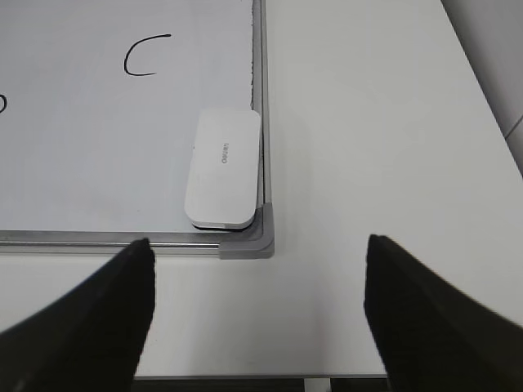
What distance along the pointing axis separates the jaws from the eraser at pixel (222,168)?
Options: 5 inches | 10 inches
10 inches
what's the side-to-side gap from the fingers to the eraser at pixel (222,168)
Options: right 1 inch | left 1 inch
left 1 inch
